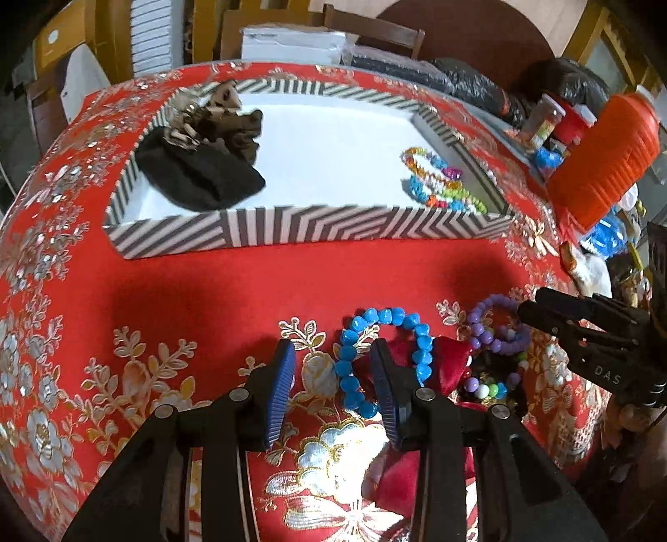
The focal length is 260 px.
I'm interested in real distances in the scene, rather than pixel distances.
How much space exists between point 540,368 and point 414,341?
0.490 ft

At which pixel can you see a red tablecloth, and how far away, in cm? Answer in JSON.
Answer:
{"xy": [259, 288], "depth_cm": 14.9}

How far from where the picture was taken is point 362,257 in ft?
0.577

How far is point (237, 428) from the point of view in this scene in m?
0.061

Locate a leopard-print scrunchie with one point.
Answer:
[213,121]

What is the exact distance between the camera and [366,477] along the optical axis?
0.354 ft

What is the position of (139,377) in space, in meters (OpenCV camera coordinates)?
(-0.109, 0.055, 0.105)

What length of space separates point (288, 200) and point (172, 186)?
0.090 meters

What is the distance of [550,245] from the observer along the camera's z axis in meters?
0.265

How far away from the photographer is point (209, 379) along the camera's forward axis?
11.7 centimetres

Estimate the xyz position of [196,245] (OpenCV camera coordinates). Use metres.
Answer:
(-0.085, -0.022, 0.142)

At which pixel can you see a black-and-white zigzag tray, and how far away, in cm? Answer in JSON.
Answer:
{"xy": [307, 227], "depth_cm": 15.2}

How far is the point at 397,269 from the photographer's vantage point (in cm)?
17.8

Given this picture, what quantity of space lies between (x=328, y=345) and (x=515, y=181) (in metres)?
0.415

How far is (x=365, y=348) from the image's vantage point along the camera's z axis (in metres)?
0.145

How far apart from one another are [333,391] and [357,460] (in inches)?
1.67

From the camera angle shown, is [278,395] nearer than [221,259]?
Yes

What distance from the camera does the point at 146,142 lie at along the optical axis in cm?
13.7

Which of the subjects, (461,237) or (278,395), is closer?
(278,395)

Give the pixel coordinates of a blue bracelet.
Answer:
[348,337]

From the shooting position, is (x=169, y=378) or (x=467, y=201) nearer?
(x=169, y=378)
